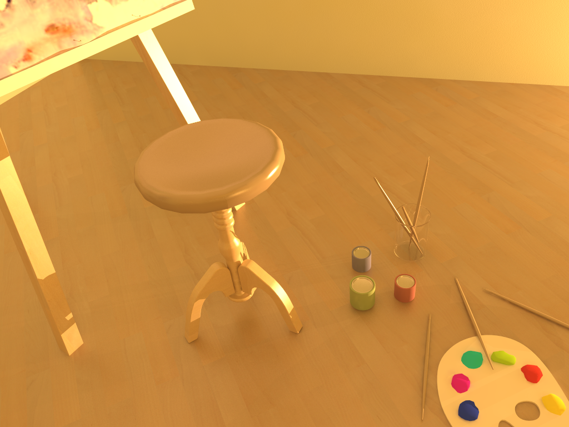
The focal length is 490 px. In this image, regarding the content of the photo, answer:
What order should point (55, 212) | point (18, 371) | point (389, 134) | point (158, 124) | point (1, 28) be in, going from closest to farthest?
1. point (1, 28)
2. point (18, 371)
3. point (55, 212)
4. point (389, 134)
5. point (158, 124)

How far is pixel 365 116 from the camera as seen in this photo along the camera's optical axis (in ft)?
7.55

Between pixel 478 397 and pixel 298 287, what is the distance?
582 mm

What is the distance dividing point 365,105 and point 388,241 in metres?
0.97

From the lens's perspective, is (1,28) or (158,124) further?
(158,124)

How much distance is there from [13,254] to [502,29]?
7.47ft

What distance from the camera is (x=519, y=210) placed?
169 cm

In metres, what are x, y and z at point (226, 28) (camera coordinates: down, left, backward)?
(-1.04, 0.33, -2.78)

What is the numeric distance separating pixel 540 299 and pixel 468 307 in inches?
8.2

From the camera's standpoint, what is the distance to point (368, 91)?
2.50 m

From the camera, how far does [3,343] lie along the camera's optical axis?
4.81 ft

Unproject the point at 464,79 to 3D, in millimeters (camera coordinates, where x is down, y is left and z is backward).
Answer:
(-673, -908, -2482)

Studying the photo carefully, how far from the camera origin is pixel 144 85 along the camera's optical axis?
9.33ft

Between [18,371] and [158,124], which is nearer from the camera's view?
[18,371]

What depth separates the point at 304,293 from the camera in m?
1.50

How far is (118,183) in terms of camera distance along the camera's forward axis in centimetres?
207

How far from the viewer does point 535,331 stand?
1311 mm

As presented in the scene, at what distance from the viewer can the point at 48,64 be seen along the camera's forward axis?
1.16 m

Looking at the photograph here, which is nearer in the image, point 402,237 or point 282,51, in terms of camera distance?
point 402,237

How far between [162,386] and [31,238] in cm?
51

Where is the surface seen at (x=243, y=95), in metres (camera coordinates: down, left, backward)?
(-0.62, 0.22, -2.61)

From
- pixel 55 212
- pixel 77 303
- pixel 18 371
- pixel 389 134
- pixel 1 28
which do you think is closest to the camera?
pixel 1 28

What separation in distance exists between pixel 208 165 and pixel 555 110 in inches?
68.9
